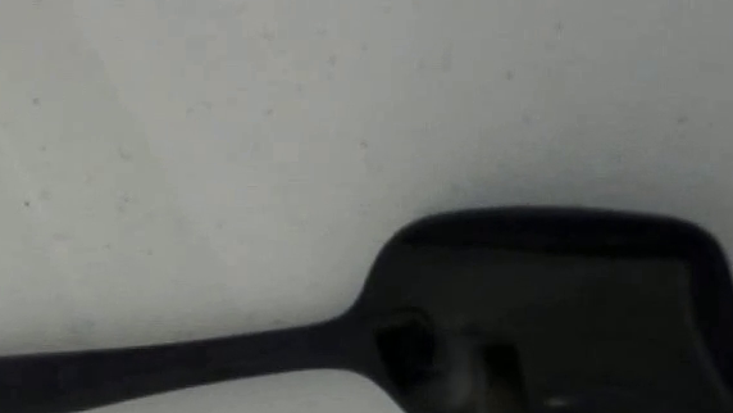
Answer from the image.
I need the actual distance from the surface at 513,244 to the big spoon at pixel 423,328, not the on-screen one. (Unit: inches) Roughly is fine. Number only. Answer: 1
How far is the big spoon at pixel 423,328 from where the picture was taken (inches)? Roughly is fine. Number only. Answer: 8
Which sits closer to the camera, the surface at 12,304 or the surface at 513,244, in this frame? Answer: surface at 513,244
